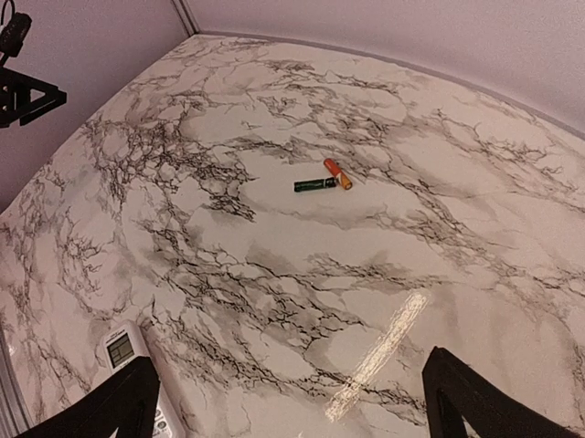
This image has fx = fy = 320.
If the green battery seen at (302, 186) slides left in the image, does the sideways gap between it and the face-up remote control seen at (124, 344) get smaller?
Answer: Yes
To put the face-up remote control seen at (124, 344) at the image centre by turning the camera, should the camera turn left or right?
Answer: Left
